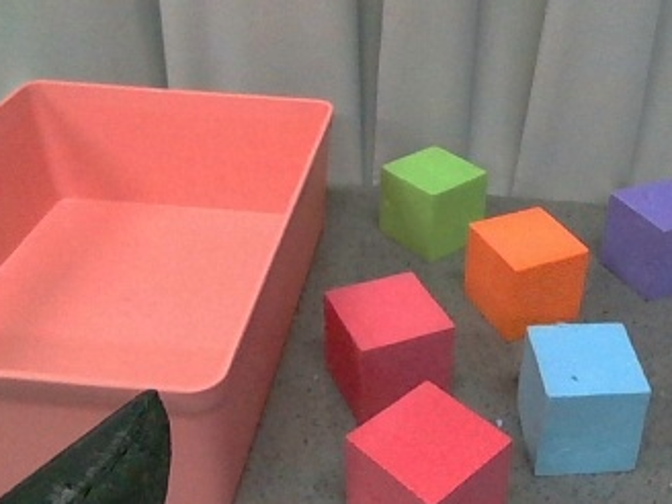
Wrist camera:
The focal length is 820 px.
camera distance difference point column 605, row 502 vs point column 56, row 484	0.348 m
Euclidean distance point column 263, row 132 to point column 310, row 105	0.045 m
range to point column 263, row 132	0.655 m
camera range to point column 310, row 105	0.637 m
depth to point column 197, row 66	0.699 m
